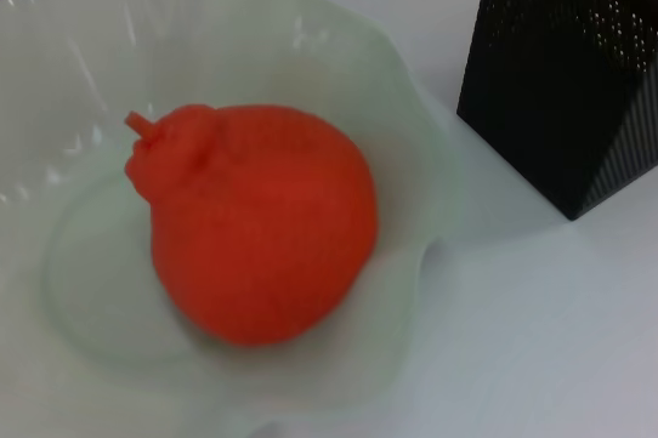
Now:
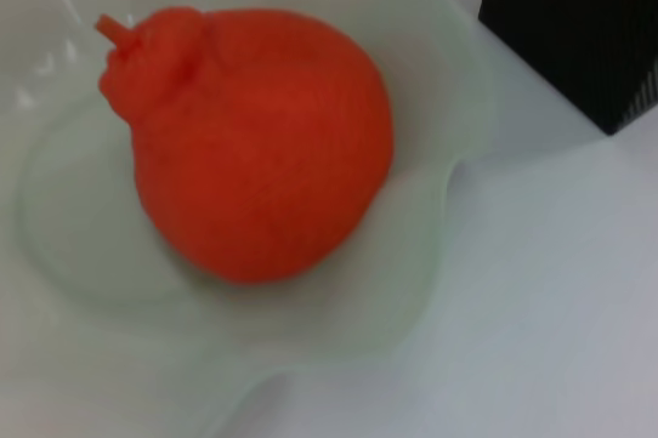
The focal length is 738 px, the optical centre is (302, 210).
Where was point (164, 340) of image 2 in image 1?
[171, 395]
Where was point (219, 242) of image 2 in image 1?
[223, 307]
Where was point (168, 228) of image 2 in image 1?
[179, 294]
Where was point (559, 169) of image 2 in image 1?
[526, 248]
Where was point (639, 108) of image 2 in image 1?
[596, 197]
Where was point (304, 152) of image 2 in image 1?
[299, 230]
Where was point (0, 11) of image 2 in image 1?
[37, 100]
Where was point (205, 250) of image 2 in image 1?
[211, 314]
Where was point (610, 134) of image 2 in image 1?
[571, 219]
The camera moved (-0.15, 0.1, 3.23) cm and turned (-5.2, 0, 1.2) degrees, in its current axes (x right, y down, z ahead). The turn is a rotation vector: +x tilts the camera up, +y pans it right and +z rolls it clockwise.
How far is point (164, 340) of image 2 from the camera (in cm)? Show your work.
In image 1: (171, 395)
Lens distortion: small
Corrected for the turn = (171, 395) rotated by (5.2, 0, -1.2) degrees = (177, 328)
Disparity in x = 177 − 164 = 13 px
Pixels from centre = 177 − 302 = -125 px
Depth = (focal length × move right − pixels from centre × move ahead) / disparity = (738 × (-0.15) − (-125) × 3.23) / 13 = (-110.7 − (-403.75)) / 13 = 293.05 / 13 = 22.5 cm
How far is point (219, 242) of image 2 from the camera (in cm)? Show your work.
In image 1: (223, 307)
Lens distortion: small
Corrected for the turn = (223, 307) rotated by (5.2, 0, -1.2) degrees = (225, 241)
Disparity in x = 225 − 219 = 6 px, too small to triangulate
Depth by eye ≈ 20.7 cm
